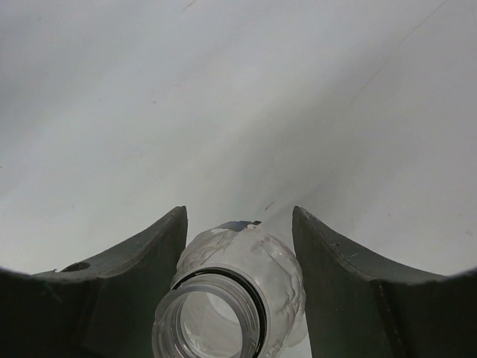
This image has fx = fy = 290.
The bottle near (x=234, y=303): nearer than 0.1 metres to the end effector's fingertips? yes
